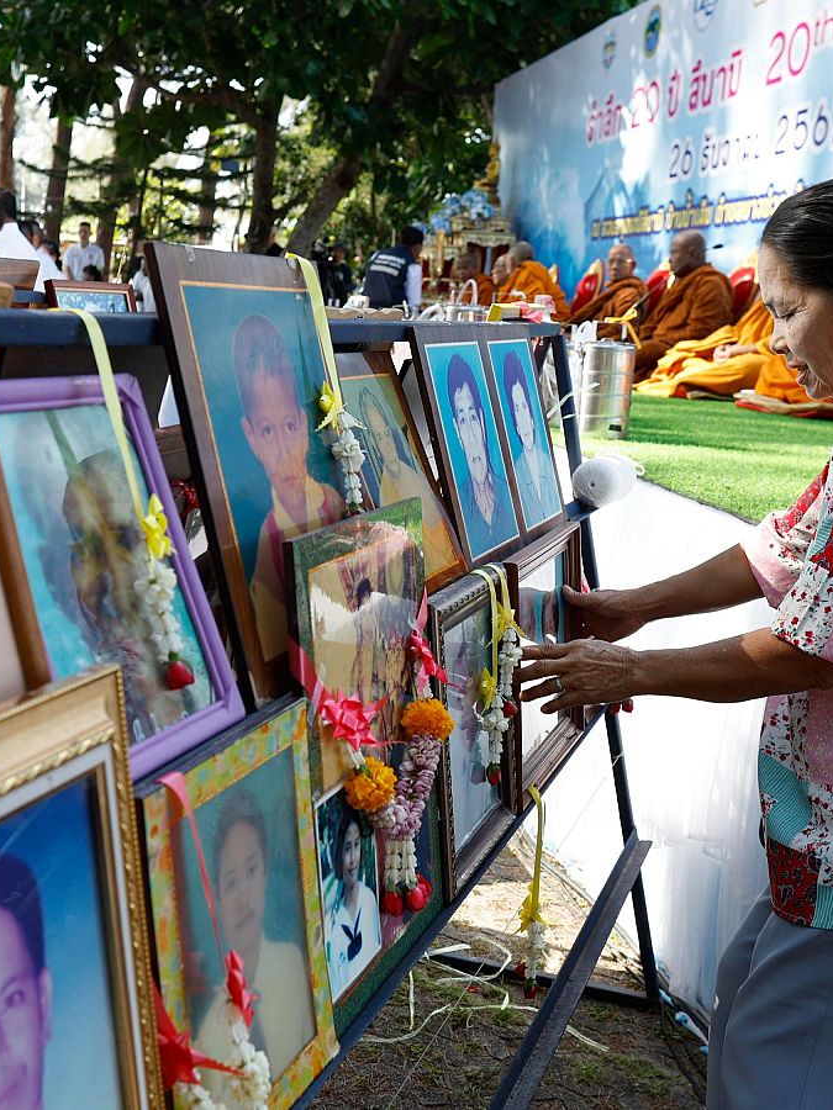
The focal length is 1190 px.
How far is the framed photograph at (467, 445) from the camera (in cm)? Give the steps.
Opposite edges: (446, 340), (497, 550)
Physical size ≈ 34.8 cm
Size in the image = √((497 - 446)² + (550 - 340)²) = 216 px
Distance from the camera = focal length × physical size / size in the image = 1190 × 34.8 / 216 = 191.7 cm
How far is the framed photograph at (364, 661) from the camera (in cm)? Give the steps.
Opposite edges: (317, 529), (339, 782)
Physical size ≈ 26.8 cm
Size in the image = √((339 - 317)² + (782 - 529)²) = 254 px
Distance from the camera = focal length × physical size / size in the image = 1190 × 26.8 / 254 = 125.6 cm
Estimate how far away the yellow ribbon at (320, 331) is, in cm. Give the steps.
Opposite edges: (300, 256), (337, 429)
Physical size ≈ 20.8 cm
Size in the image = √((337 - 300)² + (429 - 256)²) = 177 px
Distance from the camera = focal length × physical size / size in the image = 1190 × 20.8 / 177 = 139.8 cm
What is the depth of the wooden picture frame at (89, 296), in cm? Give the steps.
Opposite edges: (45, 294), (134, 299)
Physical size ≈ 18.8 cm
Size in the image = √((134 - 45)² + (299 - 294)²) = 89 px
Distance from the camera = focal length × physical size / size in the image = 1190 × 18.8 / 89 = 251.4 cm
